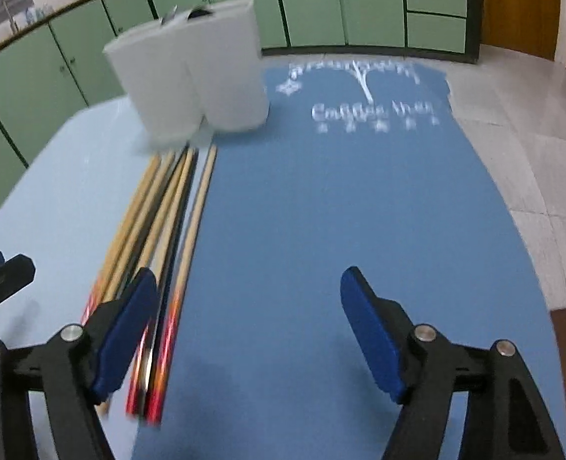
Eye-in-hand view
The camera sees the surface at [192, 309] at a depth of 18.3cm.
The surface at [222, 245] has a depth from the camera of 21.3cm.
A string stretched from the surface at [26, 282] to the surface at [192, 309] would measure 10.7cm.
The distance of the surface at [38, 188] from the surface at [92, 82] is about 147.1cm.
Relative to the camera, the surface at [98, 0] sits at a depth of 117.2cm.
Seen from the camera, the surface at [439, 236] lies at a depth of 19.0cm.
The distance from the camera to the surface at [38, 188] is 30.5cm.
